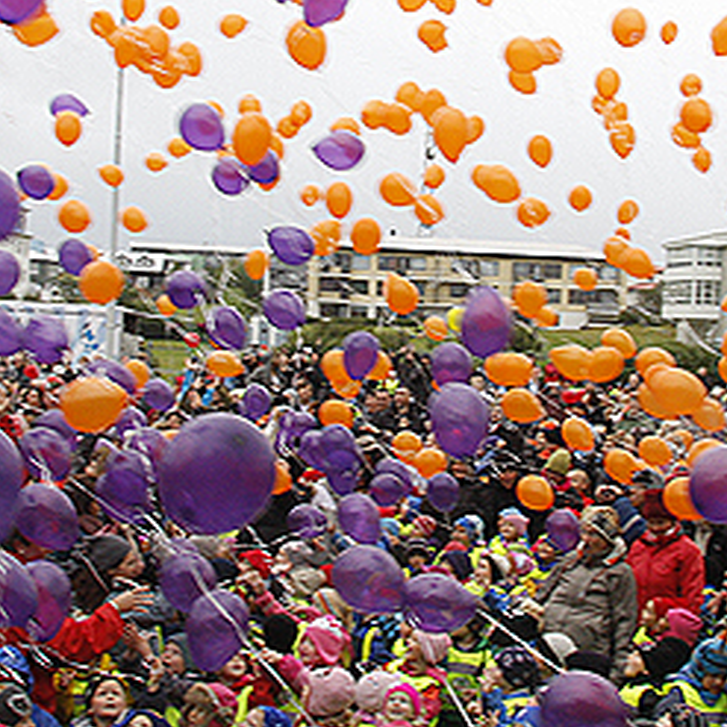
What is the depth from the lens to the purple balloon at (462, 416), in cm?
546.1
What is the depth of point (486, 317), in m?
5.71
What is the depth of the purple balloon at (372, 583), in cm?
418.8
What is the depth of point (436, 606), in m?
4.07
